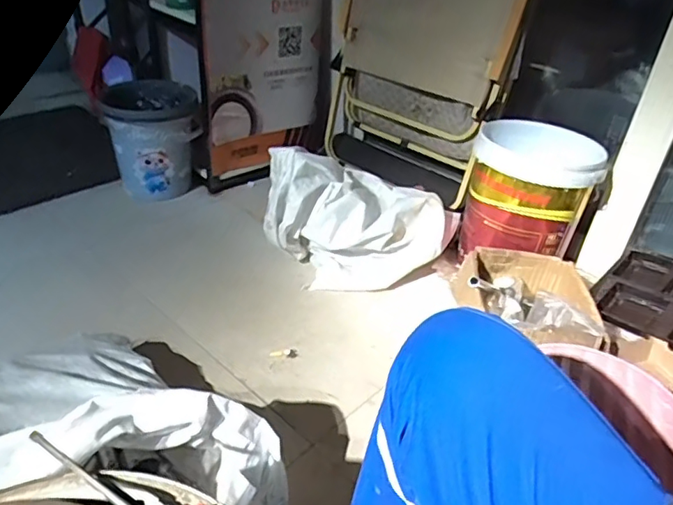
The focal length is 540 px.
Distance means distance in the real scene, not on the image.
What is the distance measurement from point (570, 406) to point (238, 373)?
0.754 m

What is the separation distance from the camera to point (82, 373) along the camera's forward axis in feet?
2.581

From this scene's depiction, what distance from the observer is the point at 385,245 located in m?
1.249

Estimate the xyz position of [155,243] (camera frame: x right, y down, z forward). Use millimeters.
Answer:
(-453, -24, 1347)

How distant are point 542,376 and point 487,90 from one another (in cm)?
104.6

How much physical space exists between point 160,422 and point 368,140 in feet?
4.134

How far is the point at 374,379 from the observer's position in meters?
1.055

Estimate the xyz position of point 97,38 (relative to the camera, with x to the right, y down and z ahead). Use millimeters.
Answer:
(-709, -635, 1593)

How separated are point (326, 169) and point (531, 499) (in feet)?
2.989

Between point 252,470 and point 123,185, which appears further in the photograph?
point 123,185

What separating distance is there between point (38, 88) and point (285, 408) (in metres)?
1.512

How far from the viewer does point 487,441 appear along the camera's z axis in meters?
0.363

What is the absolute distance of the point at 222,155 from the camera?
151.3cm

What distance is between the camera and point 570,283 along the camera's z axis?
1203mm

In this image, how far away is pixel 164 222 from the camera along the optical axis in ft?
4.685

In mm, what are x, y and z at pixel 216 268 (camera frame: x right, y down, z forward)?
(-294, 39, 1319)

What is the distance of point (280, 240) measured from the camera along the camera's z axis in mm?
1250

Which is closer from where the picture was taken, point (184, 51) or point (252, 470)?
point (252, 470)

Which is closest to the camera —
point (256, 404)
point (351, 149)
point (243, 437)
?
point (243, 437)

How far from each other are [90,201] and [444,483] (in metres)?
1.322

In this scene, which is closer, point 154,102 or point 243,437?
point 243,437

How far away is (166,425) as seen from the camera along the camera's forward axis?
660mm

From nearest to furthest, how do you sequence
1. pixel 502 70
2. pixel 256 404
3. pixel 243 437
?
pixel 243 437
pixel 256 404
pixel 502 70
